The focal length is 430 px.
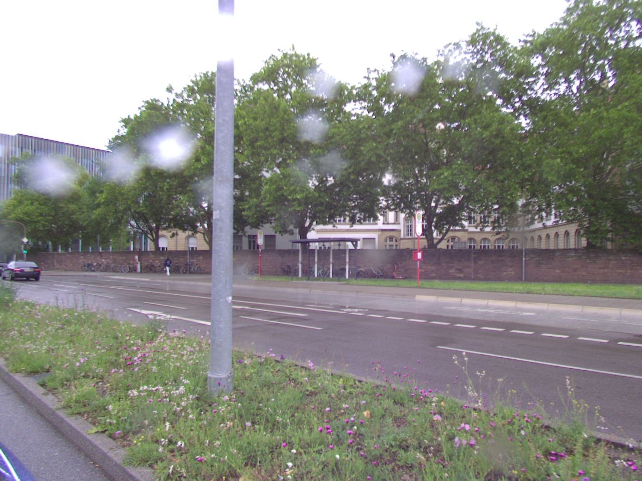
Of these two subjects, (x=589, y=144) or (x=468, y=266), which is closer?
(x=589, y=144)

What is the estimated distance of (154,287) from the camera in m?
30.0

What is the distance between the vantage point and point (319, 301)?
17.9 metres

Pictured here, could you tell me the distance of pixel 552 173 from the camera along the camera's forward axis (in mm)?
24185

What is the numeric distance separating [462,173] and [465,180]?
0.55 metres

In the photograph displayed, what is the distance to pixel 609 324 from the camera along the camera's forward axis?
33.7ft

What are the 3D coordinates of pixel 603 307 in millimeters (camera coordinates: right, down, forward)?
(8487, 1939, 12408)

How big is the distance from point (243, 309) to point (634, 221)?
32564 mm

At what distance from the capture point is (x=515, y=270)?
98.2 ft

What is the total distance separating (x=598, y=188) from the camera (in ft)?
96.6

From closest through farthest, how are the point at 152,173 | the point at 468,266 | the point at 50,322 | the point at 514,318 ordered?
the point at 50,322 → the point at 514,318 → the point at 468,266 → the point at 152,173

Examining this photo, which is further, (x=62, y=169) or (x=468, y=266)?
(x=62, y=169)

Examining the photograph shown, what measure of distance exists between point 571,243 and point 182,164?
42473 millimetres

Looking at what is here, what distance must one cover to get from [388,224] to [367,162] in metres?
38.5

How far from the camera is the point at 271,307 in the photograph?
596 inches

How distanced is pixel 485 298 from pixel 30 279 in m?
33.5

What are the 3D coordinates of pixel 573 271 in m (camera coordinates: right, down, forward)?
(17.54, 2.11, 28.81)

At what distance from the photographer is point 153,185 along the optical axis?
120 feet

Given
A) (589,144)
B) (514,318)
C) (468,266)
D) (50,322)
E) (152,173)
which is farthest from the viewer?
(152,173)

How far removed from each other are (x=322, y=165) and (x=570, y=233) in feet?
112

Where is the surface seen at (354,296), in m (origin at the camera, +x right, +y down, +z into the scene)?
(1.49, 2.42, 19.08)

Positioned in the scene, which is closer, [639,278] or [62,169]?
[639,278]

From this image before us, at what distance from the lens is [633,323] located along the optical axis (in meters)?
10.3
